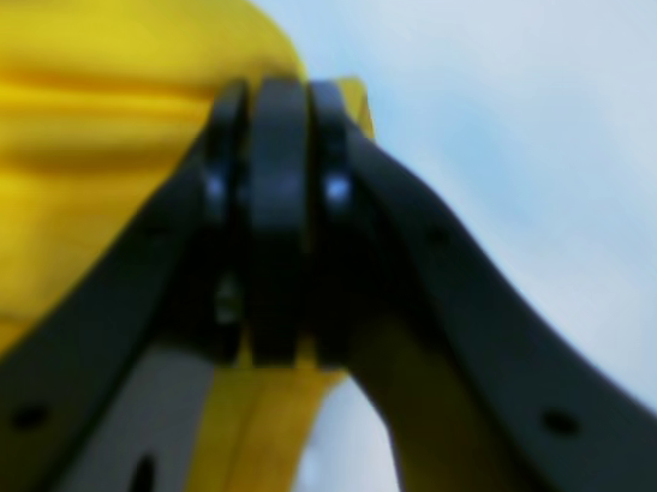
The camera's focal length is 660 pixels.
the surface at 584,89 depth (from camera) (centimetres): 17.2
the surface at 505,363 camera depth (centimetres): 6.6
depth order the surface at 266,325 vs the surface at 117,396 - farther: surface at 266,325
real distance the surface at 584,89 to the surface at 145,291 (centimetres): 13.9
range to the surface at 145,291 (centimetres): 7.4
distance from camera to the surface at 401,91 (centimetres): 16.9
